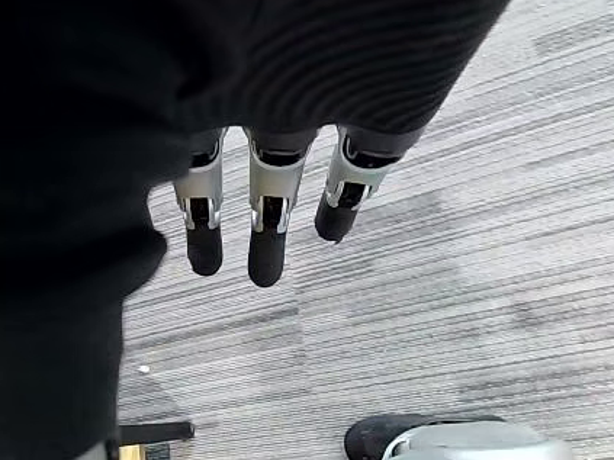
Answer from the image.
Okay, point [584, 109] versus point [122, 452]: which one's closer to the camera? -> point [122, 452]
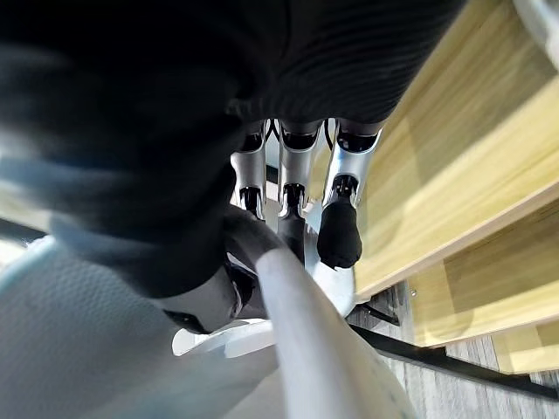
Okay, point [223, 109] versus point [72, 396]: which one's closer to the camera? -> point [223, 109]
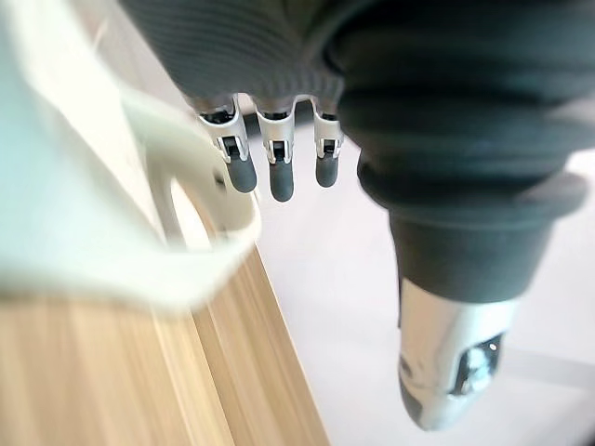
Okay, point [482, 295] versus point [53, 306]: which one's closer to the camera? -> point [482, 295]
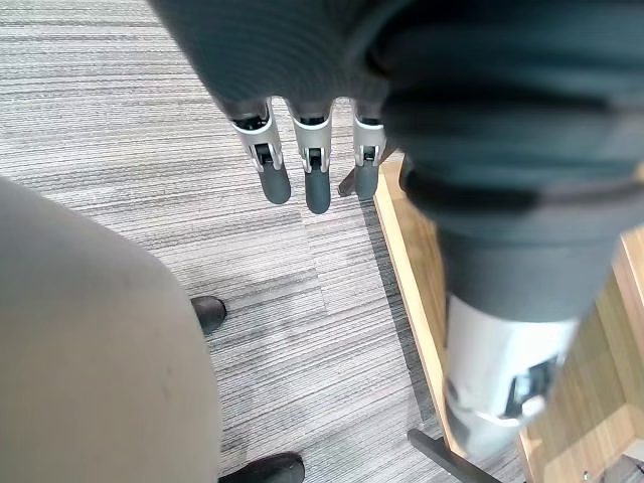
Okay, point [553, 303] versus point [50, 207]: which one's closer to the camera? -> point [553, 303]
